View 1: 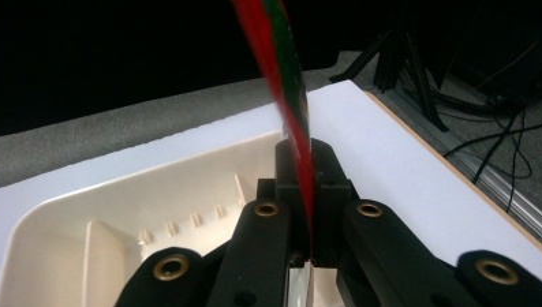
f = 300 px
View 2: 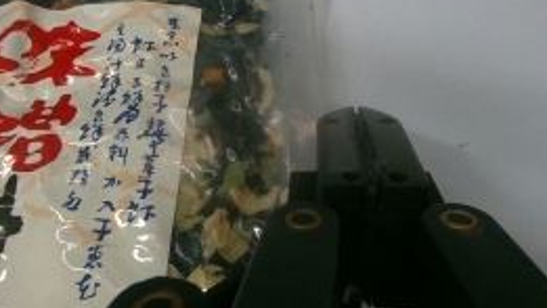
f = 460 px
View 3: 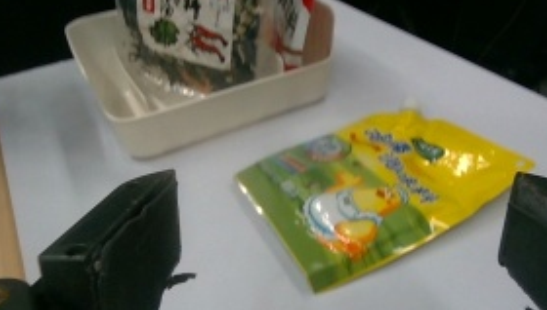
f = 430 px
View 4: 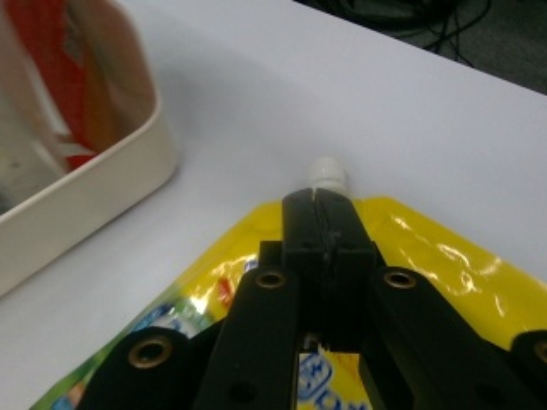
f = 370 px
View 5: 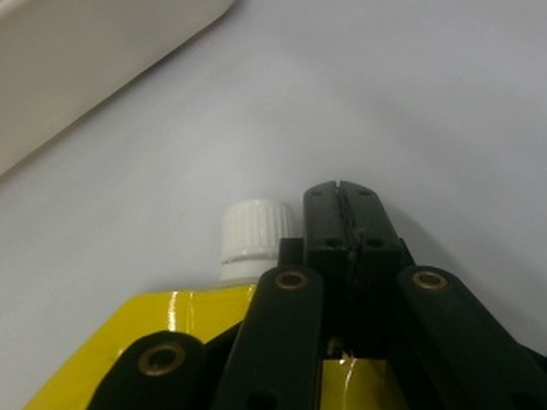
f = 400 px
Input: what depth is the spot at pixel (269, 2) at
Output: ~6.1 inches
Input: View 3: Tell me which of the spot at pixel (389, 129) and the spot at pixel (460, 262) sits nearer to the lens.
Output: the spot at pixel (460, 262)
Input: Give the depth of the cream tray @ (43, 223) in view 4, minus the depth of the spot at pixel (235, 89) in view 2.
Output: 2.9 inches
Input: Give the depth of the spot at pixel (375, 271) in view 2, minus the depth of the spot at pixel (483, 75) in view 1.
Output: -42.4 inches
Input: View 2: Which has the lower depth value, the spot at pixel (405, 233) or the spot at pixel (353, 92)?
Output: the spot at pixel (405, 233)
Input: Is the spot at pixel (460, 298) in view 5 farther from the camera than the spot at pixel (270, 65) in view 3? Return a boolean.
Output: false
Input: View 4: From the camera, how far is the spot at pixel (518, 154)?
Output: ~8.1 inches
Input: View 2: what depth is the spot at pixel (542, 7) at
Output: ~5.3 inches
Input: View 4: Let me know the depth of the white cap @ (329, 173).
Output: ~7.7 inches
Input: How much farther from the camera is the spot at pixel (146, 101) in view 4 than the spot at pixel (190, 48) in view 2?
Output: 4.3 inches
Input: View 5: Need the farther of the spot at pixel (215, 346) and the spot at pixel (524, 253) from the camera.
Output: the spot at pixel (524, 253)
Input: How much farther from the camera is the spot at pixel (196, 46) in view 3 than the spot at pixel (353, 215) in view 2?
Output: 12.8 inches
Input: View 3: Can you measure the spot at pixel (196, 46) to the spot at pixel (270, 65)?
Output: ~2.8 inches
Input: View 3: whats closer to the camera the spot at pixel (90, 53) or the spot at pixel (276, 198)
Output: the spot at pixel (276, 198)
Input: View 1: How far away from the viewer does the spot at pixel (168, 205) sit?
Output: ~10.9 inches
